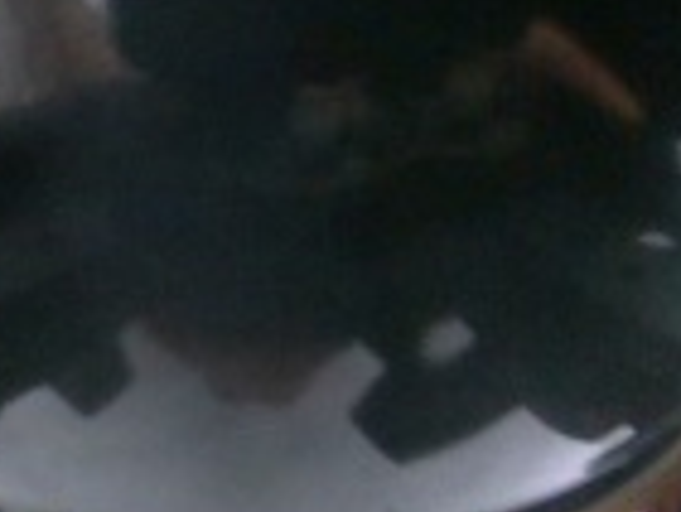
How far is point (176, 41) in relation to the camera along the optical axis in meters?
0.045

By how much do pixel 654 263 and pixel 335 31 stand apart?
22 millimetres

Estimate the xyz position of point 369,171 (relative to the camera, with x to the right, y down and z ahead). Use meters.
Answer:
(0.001, -0.004, 0.049)

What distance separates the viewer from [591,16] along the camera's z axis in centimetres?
4.9

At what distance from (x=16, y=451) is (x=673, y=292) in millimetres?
36

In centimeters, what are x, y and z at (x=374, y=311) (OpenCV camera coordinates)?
(0.1, 0.3, 5.3)

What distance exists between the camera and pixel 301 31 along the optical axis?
4.5 cm

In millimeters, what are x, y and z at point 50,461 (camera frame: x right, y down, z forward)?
(-16, 12, 58)

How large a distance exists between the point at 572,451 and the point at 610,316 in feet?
0.034

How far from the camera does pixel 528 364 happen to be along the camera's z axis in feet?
0.192

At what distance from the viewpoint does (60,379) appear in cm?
5.4

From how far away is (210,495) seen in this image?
5.8cm

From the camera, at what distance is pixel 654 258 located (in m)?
0.058

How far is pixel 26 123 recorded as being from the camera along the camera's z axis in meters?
0.046

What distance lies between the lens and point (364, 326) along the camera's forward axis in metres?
0.053

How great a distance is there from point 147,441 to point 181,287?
0.010 metres
